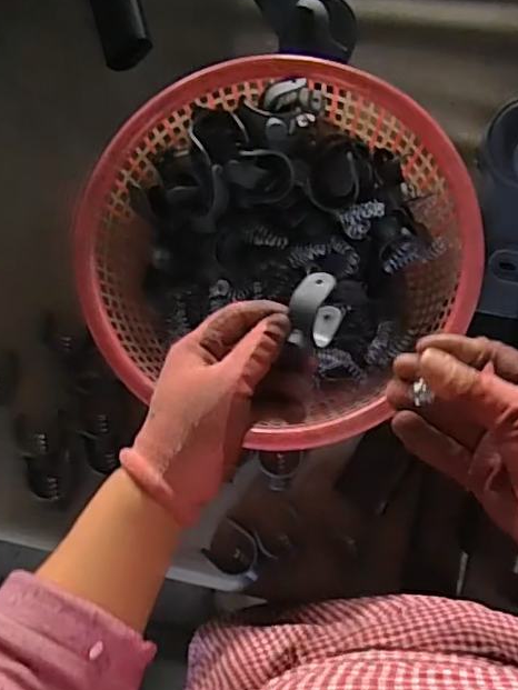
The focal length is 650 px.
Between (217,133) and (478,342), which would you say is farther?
(217,133)

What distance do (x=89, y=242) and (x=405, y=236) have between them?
0.827 feet

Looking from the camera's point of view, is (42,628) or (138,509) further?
(138,509)

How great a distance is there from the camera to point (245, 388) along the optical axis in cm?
37.1

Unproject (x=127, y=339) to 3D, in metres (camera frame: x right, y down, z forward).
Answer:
(-0.103, -0.004, 0.512)

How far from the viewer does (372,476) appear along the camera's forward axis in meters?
0.530

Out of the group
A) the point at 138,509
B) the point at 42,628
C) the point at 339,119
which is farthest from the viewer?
the point at 339,119

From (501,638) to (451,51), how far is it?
1.642ft

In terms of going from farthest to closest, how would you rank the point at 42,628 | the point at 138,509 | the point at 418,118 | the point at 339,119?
the point at 339,119
the point at 418,118
the point at 138,509
the point at 42,628

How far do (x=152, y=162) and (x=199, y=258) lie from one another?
0.089 metres

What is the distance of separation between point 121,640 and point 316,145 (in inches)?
15.54

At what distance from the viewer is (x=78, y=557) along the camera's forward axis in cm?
34.9

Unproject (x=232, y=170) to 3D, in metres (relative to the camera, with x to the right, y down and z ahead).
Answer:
(-0.020, -0.138, 0.516)

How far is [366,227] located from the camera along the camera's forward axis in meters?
0.527

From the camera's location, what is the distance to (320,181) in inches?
20.61

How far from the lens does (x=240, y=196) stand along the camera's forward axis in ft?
1.738

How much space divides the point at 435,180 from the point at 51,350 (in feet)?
1.182

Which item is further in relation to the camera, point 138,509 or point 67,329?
point 67,329

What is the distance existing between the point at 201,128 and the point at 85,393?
251mm

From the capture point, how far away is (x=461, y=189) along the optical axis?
1.604ft

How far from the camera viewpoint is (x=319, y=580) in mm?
541

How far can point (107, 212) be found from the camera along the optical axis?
0.523 m

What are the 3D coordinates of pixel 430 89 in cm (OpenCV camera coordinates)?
(15.9, -23.5, 59.5)
